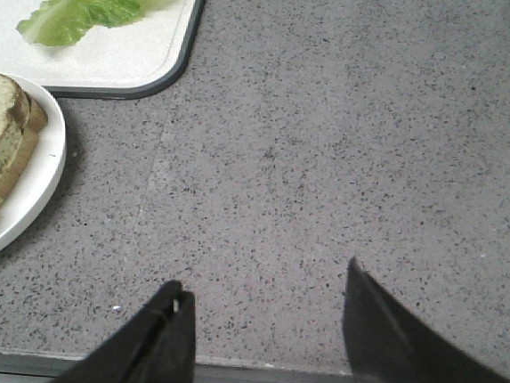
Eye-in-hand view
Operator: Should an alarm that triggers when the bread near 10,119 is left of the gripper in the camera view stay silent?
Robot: no
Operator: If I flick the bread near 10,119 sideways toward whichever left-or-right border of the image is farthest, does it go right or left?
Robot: right
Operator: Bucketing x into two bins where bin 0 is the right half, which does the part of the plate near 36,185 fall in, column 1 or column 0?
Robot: column 1
